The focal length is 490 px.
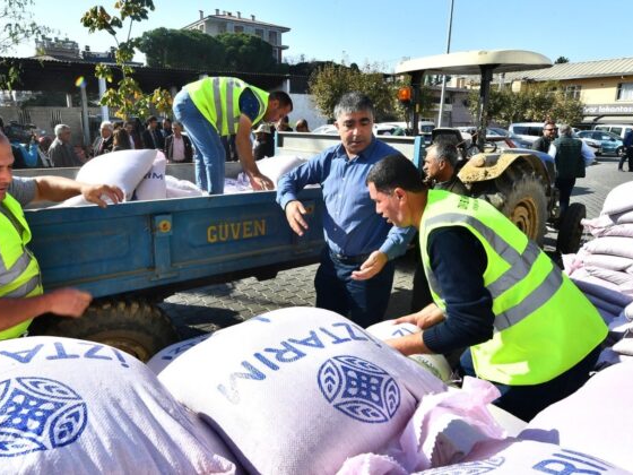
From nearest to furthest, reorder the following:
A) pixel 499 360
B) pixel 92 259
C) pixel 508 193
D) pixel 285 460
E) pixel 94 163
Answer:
pixel 285 460 → pixel 499 360 → pixel 92 259 → pixel 94 163 → pixel 508 193

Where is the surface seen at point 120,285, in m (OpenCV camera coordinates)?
(-1.00, 0.25, 2.45)

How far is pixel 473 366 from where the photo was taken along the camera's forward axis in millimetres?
2257

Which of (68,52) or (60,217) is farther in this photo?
(68,52)

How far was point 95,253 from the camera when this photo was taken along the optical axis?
233 cm

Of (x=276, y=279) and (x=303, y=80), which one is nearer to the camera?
(x=276, y=279)

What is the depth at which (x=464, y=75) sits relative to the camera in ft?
20.4

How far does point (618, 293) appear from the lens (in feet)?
9.89

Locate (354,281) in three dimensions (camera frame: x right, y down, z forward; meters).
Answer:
(0.21, 0.24, 2.74)

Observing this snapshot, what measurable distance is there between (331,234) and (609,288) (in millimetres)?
1731

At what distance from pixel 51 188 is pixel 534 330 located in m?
2.26

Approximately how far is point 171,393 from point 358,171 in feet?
5.32

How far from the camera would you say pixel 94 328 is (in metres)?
2.35

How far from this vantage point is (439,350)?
1.83 meters

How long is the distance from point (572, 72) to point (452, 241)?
47809 mm

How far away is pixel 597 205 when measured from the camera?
979 cm

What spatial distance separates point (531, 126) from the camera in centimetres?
2104

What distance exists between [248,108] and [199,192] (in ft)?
2.54

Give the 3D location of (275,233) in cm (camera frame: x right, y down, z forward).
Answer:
(-26, -3, 308)

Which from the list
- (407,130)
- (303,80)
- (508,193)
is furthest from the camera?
(303,80)

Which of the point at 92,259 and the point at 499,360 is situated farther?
the point at 92,259

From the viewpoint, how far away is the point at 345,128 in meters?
2.73

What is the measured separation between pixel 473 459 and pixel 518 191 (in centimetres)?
386
